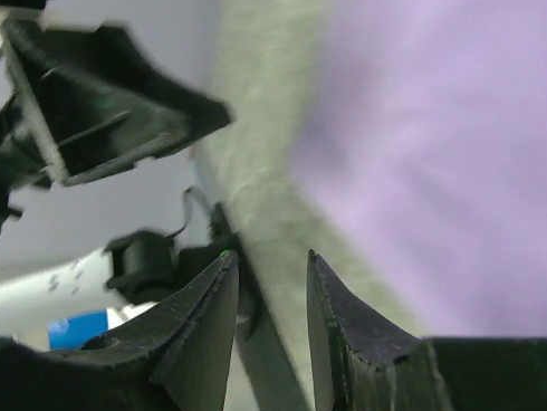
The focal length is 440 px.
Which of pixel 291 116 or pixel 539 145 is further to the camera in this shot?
pixel 291 116

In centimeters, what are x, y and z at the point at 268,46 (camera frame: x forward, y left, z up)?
(45.8, 0.5, 16.6)

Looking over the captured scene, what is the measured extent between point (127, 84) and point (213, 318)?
24.7 centimetres

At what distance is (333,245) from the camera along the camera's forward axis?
0.347 meters

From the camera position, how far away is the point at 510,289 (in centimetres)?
19.4

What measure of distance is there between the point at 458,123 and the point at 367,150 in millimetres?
82

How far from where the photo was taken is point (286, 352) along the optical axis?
44.7 cm

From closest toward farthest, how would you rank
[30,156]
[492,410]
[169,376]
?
[492,410]
[169,376]
[30,156]

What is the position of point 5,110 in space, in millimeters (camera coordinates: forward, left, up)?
(304, 184, 66)

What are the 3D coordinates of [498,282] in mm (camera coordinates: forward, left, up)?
(201, -105, -36)

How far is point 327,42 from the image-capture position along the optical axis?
341mm

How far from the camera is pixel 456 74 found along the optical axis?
0.721 feet

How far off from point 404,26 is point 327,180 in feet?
0.434

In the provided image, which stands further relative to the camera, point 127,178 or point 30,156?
point 127,178

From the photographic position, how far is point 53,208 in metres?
0.784

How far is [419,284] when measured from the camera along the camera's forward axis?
0.827 ft

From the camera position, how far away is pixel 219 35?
636mm

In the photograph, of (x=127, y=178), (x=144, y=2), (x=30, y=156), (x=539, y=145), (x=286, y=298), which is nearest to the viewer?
(x=539, y=145)

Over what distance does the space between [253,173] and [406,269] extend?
28.3 centimetres

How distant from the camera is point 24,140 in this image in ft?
0.987

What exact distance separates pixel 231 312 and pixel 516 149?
0.145m

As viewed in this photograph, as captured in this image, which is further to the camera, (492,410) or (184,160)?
(184,160)

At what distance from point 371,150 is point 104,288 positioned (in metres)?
0.353
